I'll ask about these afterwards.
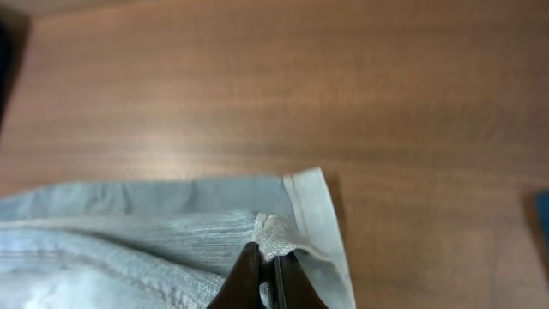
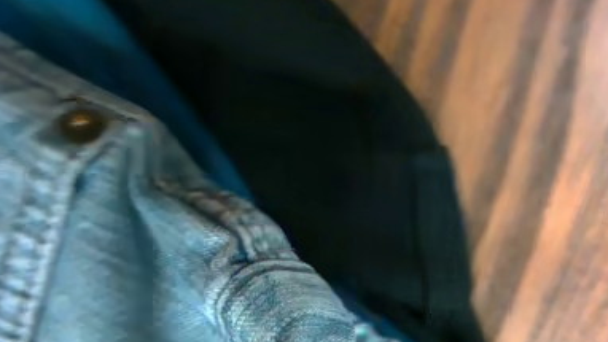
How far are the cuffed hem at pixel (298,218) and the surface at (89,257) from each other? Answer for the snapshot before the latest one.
225mm
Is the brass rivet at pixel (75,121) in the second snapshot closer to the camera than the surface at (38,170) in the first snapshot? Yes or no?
yes
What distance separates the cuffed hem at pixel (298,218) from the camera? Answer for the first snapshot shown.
245mm
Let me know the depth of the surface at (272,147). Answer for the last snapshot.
121mm
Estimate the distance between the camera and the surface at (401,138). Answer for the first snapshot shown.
245mm
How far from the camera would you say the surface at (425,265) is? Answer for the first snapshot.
216mm
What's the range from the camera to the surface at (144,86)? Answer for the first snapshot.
353mm
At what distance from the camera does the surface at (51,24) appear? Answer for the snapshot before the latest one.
452mm
